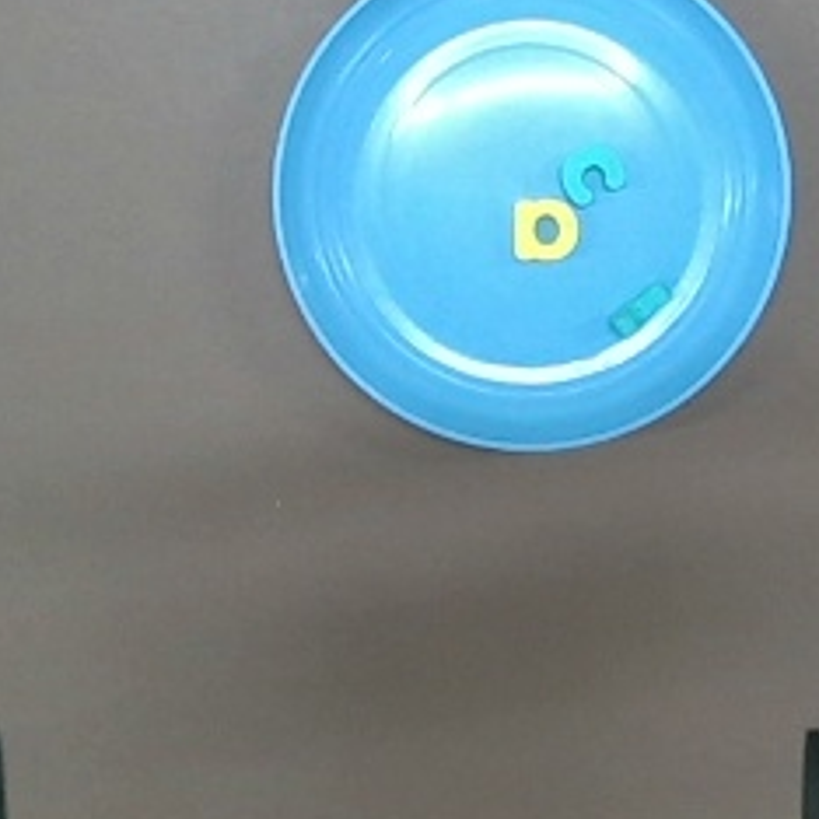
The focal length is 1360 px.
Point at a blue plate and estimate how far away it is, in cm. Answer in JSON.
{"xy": [533, 176], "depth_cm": 53.6}
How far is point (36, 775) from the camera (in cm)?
55.7
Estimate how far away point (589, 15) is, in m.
0.530
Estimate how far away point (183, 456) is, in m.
0.548
